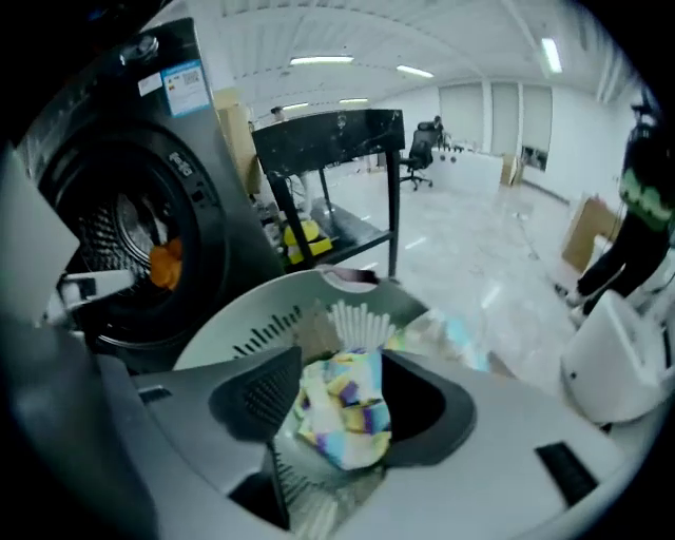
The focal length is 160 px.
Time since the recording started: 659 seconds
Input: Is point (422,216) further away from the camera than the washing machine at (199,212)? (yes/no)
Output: yes
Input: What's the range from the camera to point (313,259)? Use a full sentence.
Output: Measured from the camera, point (313,259) is 639 mm away.
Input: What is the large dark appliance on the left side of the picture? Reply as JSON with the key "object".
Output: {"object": "washing machine"}
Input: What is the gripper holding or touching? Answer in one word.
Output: Cloth
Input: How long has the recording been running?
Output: 659 seconds
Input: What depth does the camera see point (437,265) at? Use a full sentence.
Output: Looking through the camera, point (437,265) is about 1017 mm away.
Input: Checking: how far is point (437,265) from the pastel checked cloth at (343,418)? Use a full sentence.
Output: The 3D distance between point (437,265) and the pastel checked cloth at (343,418) comes to 1076 mm.
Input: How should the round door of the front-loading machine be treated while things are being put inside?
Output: Keep it wide open and avoid bumping it with the arm.
